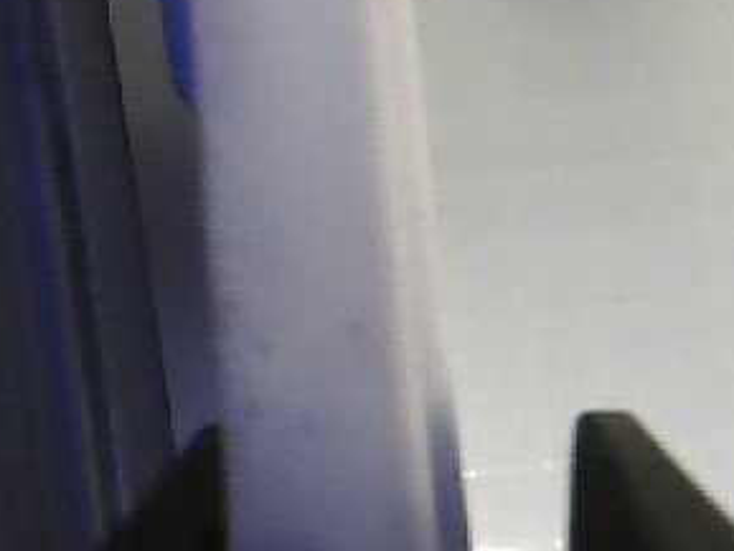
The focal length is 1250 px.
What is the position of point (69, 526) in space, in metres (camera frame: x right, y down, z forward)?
(-0.064, 0.054, 0.281)

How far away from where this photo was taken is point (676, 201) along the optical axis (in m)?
0.31

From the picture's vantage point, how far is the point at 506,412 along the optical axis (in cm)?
29.9

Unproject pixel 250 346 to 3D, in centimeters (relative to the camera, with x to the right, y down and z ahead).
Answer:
(-0.8, 0.5, 8.9)

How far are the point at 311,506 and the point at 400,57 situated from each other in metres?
0.03

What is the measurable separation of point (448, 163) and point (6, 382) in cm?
11.5

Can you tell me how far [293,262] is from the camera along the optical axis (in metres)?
0.09

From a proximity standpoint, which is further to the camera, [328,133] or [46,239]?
[46,239]

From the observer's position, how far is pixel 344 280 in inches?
3.53

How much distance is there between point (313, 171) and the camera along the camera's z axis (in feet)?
0.30

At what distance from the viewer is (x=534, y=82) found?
31.2cm

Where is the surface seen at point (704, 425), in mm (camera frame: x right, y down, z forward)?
(81, 36, 302)

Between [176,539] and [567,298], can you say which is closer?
[176,539]

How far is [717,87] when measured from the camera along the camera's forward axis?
1.040 ft

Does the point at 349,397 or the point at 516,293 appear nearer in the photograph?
the point at 349,397

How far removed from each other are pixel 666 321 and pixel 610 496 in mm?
207

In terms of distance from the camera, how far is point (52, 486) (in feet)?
0.93

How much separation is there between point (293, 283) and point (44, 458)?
0.21 meters

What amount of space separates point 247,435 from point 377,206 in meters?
0.02

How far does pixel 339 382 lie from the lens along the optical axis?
0.09 meters

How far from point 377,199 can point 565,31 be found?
0.24 meters
